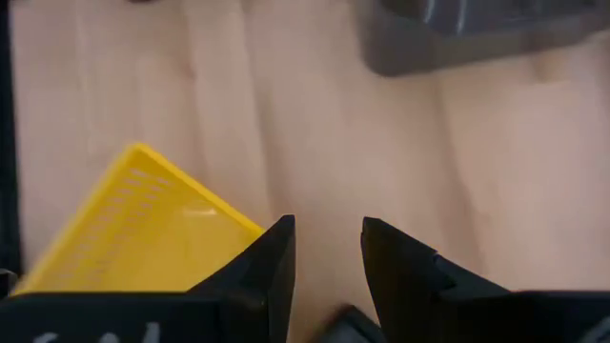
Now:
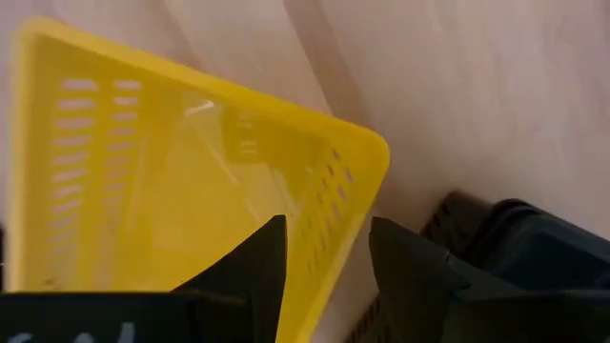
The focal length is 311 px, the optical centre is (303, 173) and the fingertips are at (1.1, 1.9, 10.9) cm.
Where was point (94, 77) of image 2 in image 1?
[150, 173]
